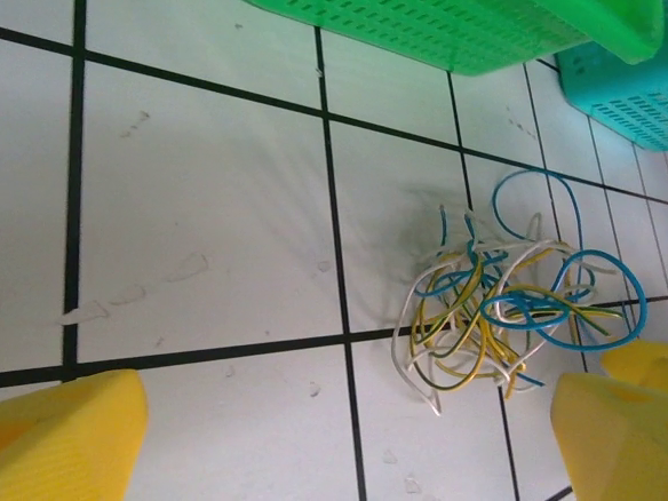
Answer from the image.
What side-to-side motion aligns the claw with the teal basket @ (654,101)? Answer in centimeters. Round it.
right 24
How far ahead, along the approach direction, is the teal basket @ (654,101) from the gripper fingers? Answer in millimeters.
287
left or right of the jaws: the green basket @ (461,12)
right
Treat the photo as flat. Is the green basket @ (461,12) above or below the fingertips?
above
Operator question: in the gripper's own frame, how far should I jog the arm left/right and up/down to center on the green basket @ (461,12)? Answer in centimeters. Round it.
right 5, up 7
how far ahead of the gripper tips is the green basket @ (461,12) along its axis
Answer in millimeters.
145
